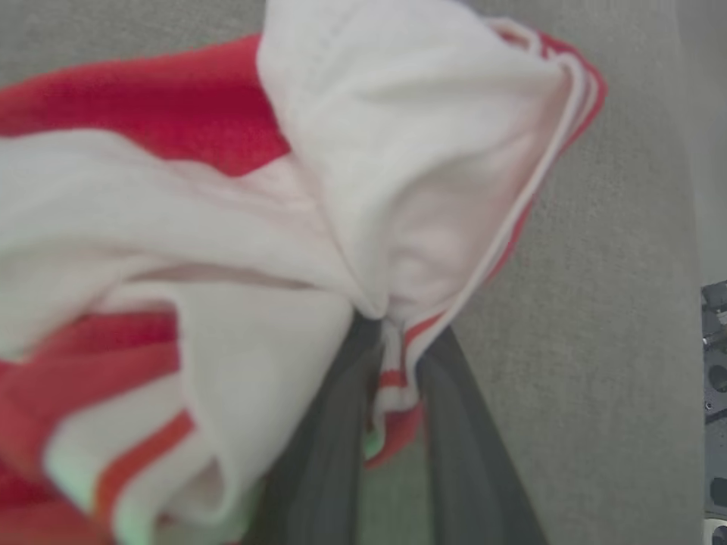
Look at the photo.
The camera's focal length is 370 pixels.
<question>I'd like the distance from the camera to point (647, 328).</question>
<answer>about 12.4 centimetres</answer>
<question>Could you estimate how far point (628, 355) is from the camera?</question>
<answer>about 12.0 centimetres</answer>
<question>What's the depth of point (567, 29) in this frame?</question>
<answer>about 16.2 centimetres</answer>
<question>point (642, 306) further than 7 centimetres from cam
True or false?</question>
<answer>true</answer>
